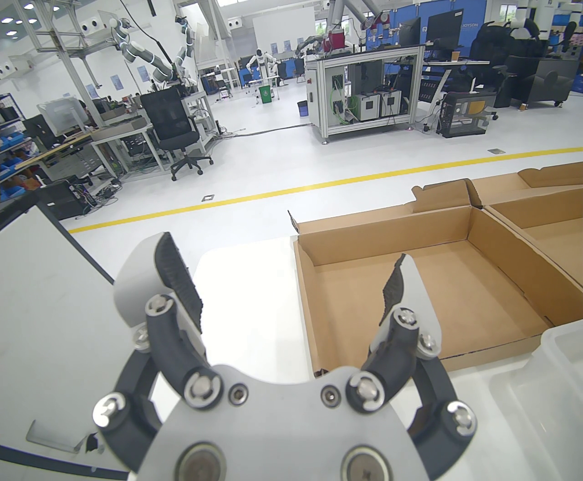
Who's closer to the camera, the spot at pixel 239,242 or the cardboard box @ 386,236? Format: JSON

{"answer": "cardboard box @ 386,236"}

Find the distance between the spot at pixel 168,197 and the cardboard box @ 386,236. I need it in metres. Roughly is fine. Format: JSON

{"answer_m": 2.6}

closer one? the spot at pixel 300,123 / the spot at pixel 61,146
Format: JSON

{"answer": "spot at pixel 61,146"}

